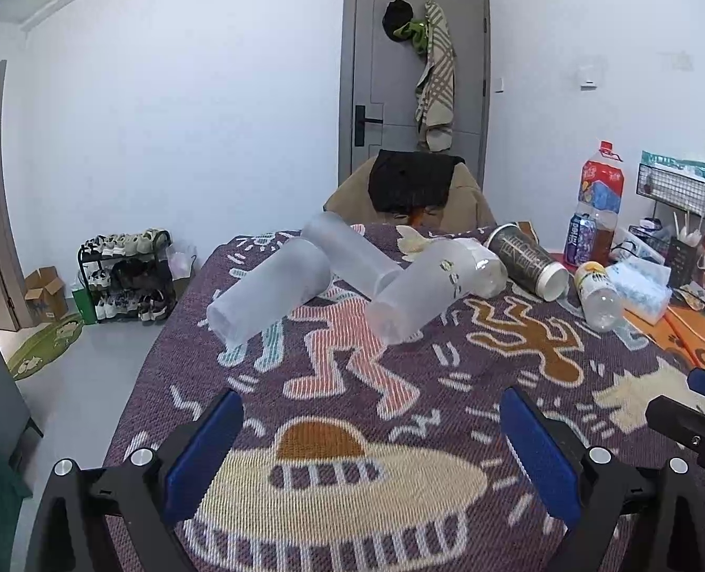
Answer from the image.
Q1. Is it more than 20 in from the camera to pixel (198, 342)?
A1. No.

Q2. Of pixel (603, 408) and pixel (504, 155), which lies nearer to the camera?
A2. Pixel (603, 408).

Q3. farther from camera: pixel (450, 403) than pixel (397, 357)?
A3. No.

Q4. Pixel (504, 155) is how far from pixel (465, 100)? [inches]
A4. 16.3 in.

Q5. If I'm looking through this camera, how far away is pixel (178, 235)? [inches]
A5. 68.7 in.

